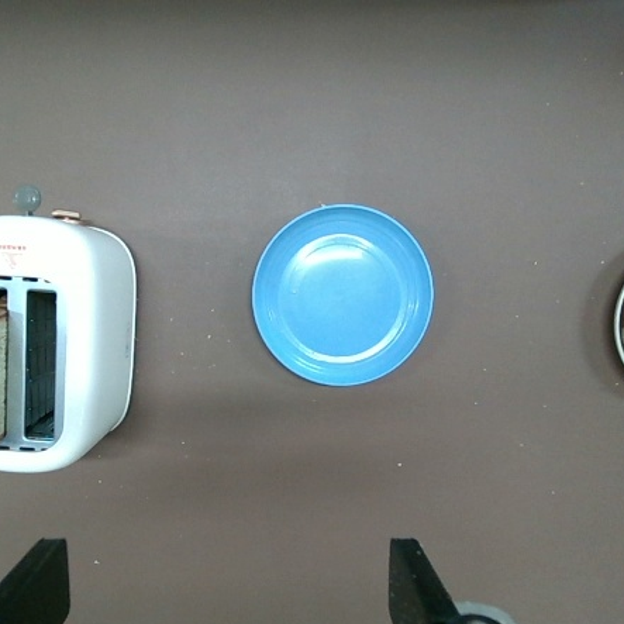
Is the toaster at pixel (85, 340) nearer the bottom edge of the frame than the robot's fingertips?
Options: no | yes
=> no
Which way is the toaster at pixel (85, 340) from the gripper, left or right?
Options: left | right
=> left
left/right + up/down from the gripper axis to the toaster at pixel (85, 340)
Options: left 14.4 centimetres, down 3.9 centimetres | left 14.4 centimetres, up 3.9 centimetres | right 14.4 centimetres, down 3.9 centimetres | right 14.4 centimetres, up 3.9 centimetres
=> left 14.4 centimetres, up 3.9 centimetres
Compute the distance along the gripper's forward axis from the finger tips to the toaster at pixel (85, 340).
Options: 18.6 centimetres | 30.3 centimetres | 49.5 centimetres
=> 30.3 centimetres
